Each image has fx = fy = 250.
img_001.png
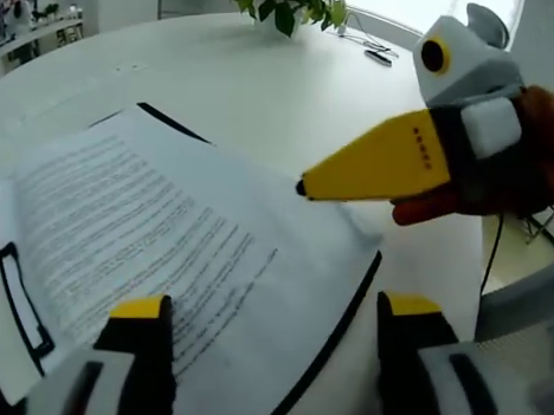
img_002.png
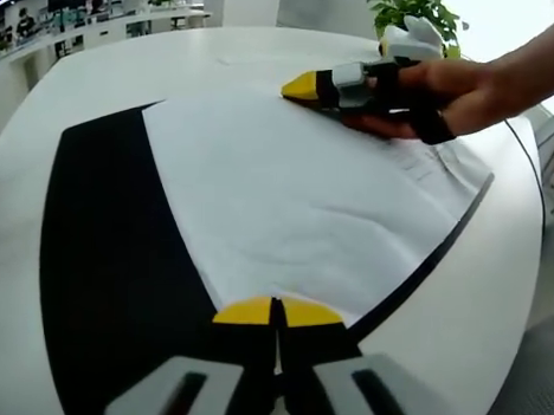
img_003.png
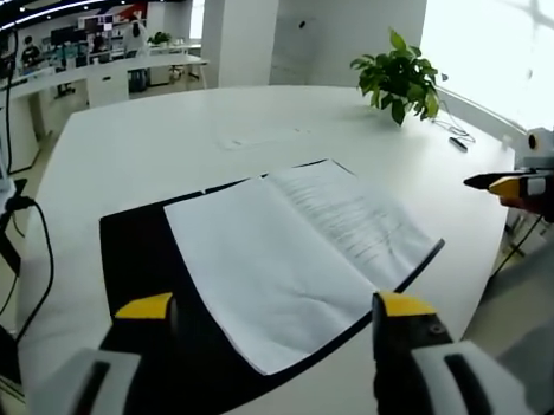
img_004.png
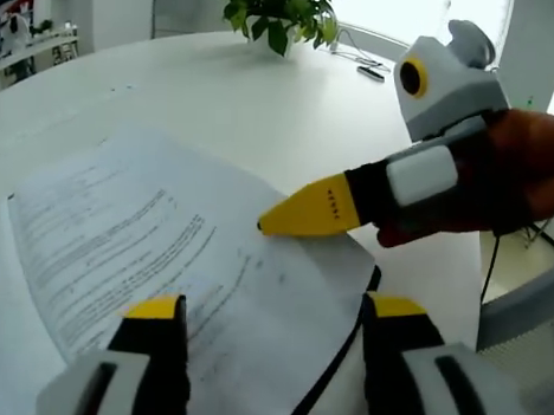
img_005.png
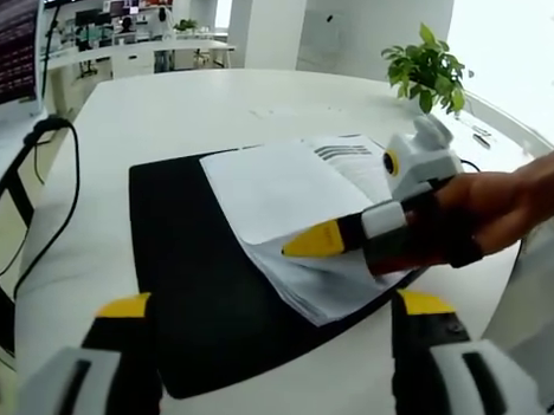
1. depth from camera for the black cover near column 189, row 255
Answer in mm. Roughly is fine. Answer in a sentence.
From where the picture was taken, the black cover near column 189, row 255 is about 236 mm away.
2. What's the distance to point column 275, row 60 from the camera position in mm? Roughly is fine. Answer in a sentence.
The picture puts point column 275, row 60 at a depth of 2692 mm.
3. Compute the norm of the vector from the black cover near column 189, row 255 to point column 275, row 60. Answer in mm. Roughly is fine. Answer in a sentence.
The distance separating the black cover near column 189, row 255 and point column 275, row 60 is roughly 3073 mm.
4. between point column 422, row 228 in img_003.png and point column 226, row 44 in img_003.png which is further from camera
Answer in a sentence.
Comparing how far point column 422, row 228 in img_003.png and point column 226, row 44 in img_003.png are from the camera, the farther is point column 226, row 44 in img_003.png.
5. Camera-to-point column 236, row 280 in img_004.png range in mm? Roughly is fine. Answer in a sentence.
The estimated depth of point column 236, row 280 in img_004.png from the camera is 150 mm.
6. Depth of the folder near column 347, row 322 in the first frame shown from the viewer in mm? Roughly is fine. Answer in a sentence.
The camera sees the folder near column 347, row 322 in the first frame shown at a depth of 143 mm.
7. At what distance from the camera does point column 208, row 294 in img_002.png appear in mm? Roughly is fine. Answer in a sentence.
Point column 208, row 294 in img_002.png has a depth from the camera of 125 mm.
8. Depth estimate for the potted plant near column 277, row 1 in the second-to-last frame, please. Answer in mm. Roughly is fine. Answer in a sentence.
The potted plant near column 277, row 1 in the second-to-last frame lies at roughly 503 mm from the camera.
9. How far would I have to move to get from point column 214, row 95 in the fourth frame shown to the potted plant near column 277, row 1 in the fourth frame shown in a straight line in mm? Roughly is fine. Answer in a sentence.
Between point column 214, row 95 in the fourth frame shown and the potted plant near column 277, row 1 in the fourth frame shown, the distance is 401 mm.
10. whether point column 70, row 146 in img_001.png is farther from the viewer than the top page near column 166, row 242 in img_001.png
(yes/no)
yes
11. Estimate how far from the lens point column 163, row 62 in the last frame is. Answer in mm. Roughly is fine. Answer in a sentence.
The distance from the camera to point column 163, row 62 in the last frame is 3593 mm.
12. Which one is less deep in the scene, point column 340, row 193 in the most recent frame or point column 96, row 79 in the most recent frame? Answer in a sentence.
In the depth comparison of point column 340, row 193 in the most recent frame and point column 96, row 79 in the most recent frame, the closer one is point column 340, row 193 in the most recent frame.
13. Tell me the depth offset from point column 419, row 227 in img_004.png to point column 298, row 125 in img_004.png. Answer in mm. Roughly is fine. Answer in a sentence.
Relative to the camera, point column 298, row 125 in img_004.png is deeper than point column 419, row 227 in img_004.png by 211 mm.
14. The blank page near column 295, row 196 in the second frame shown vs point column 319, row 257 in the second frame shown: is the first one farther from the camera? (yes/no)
yes
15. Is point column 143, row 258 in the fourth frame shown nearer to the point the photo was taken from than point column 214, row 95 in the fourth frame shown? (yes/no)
yes
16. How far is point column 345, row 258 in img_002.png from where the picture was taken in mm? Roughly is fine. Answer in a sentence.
Point column 345, row 258 in img_002.png has a depth from the camera of 148 mm.
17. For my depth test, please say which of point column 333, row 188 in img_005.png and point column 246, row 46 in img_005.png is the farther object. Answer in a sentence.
When point column 333, row 188 in img_005.png and point column 246, row 46 in img_005.png are compared by camera distance, the farther is point column 246, row 46 in img_005.png.
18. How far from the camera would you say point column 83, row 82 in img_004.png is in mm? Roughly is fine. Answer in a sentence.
Measured from the camera, point column 83, row 82 in img_004.png is 389 mm away.
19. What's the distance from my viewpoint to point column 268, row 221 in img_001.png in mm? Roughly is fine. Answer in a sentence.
From where the picture was taken, point column 268, row 221 in img_001.png is about 170 mm away.
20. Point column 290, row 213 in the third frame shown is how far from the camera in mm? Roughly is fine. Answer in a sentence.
The distance between the lens and point column 290, row 213 in the third frame shown is 390 mm.
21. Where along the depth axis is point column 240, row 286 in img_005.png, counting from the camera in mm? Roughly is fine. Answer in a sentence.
The camera sees point column 240, row 286 in img_005.png at a depth of 220 mm.
